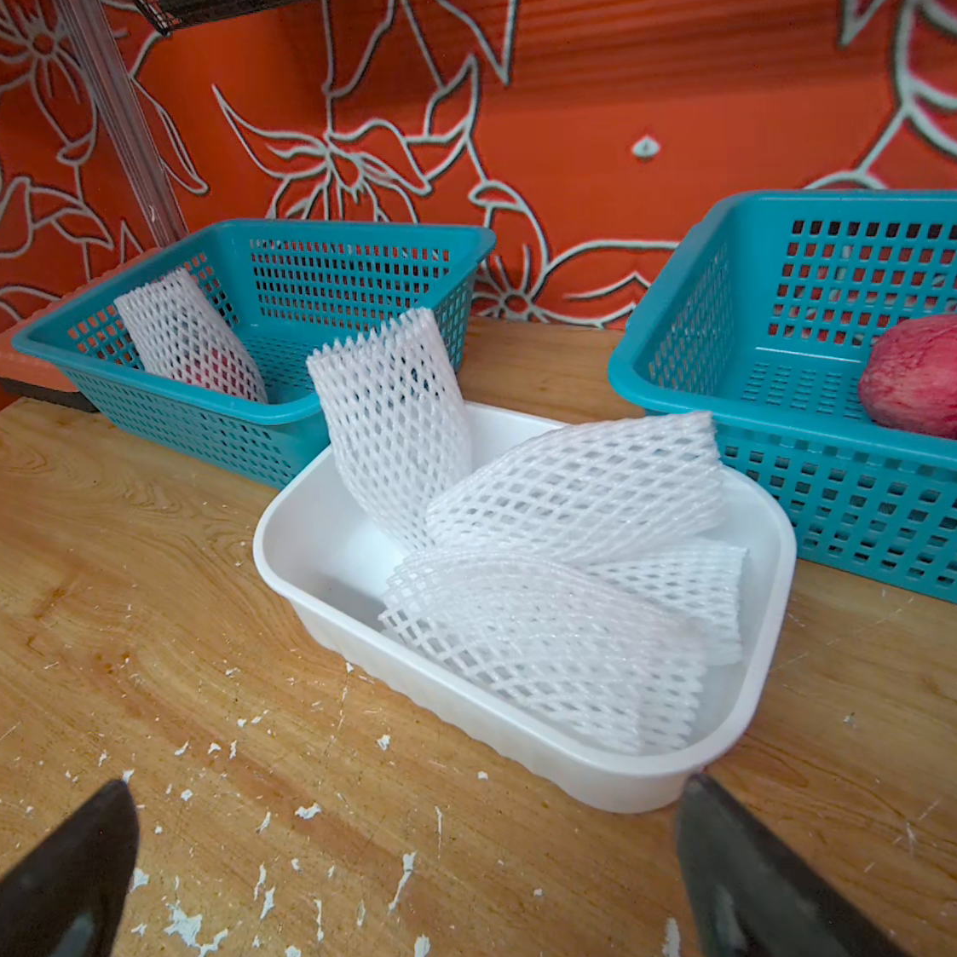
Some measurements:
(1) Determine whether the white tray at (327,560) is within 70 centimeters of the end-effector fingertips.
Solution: yes
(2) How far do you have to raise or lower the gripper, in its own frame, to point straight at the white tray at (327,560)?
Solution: 11.4 centimeters down
